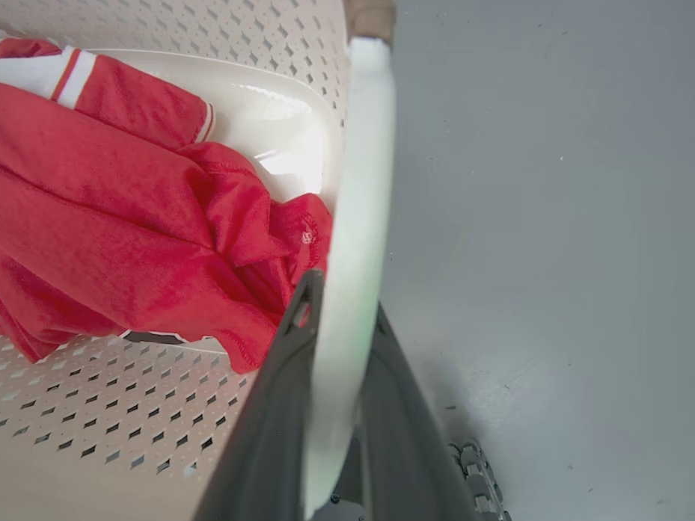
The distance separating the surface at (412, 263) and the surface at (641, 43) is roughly 33.3 cm.
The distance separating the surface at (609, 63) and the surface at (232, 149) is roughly 41.3 cm.
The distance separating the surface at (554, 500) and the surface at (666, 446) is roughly 13.9 cm.
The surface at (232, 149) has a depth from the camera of 23.4 cm.
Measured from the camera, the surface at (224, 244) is 21.5 cm away.
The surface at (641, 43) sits 39.1 cm from the camera.
